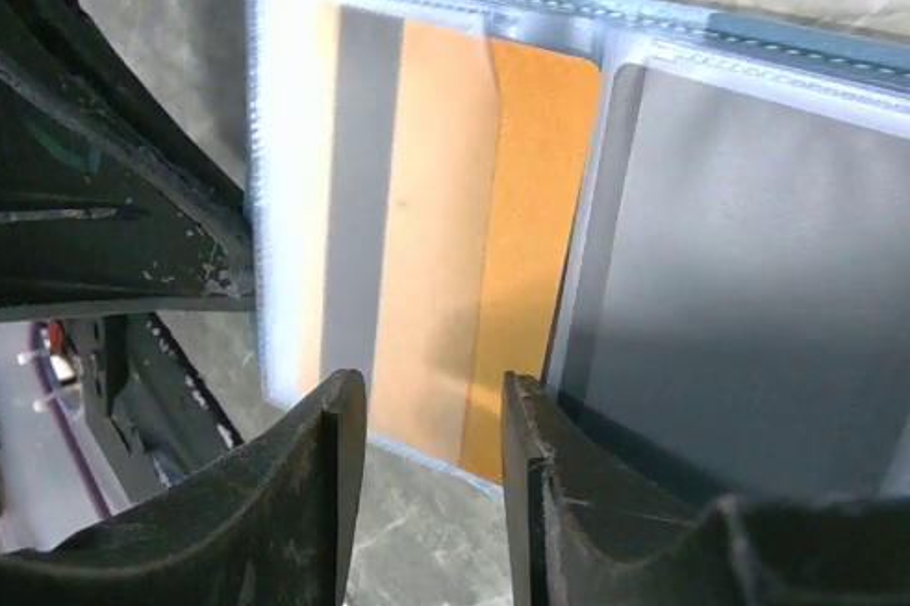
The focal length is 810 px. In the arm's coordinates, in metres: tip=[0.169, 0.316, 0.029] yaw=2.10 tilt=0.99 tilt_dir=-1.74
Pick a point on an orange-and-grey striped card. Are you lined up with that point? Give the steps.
Orange-and-grey striped card: at (443, 239)
Spot straight below the gripper: (472, 378)
Offset right in the picture ≈ -0.005 m
Offset up in the picture ≈ 0.026 m
Picture right, in the arm's axes = (cos(yaw), sin(yaw)) = (cos(2.10), sin(2.10)) = (-0.505, 0.863)
Picture up, in the arm's axes = (-sin(yaw), cos(yaw)) = (-0.863, -0.505)
Move = offset right * picture right + offset up * picture up = -0.005 * (-0.505, 0.863) + 0.026 * (-0.863, -0.505) = (-0.020, -0.017) m
New position = tip + move = (0.169, 0.316) + (-0.020, -0.017) = (0.149, 0.299) m
Distance to move = sqrt((-0.020)^2 + (-0.017)^2) = 0.026 m
Lined up (within 0.02 m)? 0.026 >= 0.02, so no
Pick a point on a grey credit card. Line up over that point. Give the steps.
Grey credit card: at (796, 277)
Spot straight below the gripper: (472, 378)
Offset right in the picture ≈ 0.058 m
Offset up in the picture ≈ 0.032 m
Picture right, in the arm's axes = (cos(yaw), sin(yaw)) = (cos(2.10), sin(2.10)) = (-0.505, 0.863)
Picture up, in the arm's axes = (-sin(yaw), cos(yaw)) = (-0.863, -0.505)
Move = offset right * picture right + offset up * picture up = 0.058 * (-0.505, 0.863) + 0.032 * (-0.863, -0.505) = (-0.057, 0.034) m
New position = tip + move = (0.169, 0.316) + (-0.057, 0.034) = (0.112, 0.350) m
Distance to move = sqrt((-0.057)^2 + 0.034^2) = 0.066 m
Lined up to begin with (within 0.02 m)? 0.066 >= 0.02, so no
